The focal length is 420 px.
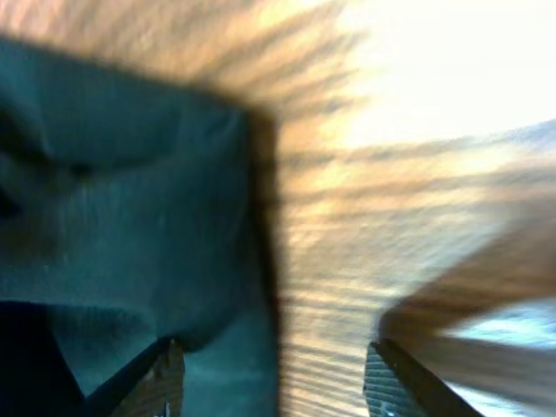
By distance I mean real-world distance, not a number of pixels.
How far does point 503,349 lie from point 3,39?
18.0 cm

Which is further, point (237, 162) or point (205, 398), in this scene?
point (205, 398)

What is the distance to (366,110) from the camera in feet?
0.252

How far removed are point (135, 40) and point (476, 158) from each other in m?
0.087

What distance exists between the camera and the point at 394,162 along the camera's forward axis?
0.255 ft

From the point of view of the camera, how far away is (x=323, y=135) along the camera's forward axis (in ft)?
0.278

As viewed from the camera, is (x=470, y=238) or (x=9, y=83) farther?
(x=9, y=83)

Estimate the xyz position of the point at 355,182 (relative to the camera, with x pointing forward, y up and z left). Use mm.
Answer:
(85, 5, -16)

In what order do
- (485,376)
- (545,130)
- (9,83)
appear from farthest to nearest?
(9,83) → (485,376) → (545,130)

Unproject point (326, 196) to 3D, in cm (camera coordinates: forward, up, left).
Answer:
(9.0, 0.3, -1.0)

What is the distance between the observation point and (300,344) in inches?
4.62

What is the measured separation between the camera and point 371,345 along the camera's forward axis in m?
0.092

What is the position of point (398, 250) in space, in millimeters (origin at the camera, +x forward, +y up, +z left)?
(85, -9, -24)

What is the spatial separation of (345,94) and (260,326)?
6.9 centimetres

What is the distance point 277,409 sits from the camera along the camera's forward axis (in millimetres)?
137

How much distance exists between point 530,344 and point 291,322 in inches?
2.30

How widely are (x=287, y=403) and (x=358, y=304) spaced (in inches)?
2.23

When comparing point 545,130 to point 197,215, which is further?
point 197,215

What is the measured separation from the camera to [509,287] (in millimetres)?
74

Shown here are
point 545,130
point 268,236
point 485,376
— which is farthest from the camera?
point 268,236

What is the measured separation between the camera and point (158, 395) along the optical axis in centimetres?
7.8

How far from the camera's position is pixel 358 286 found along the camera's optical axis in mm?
96

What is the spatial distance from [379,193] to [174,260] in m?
0.053
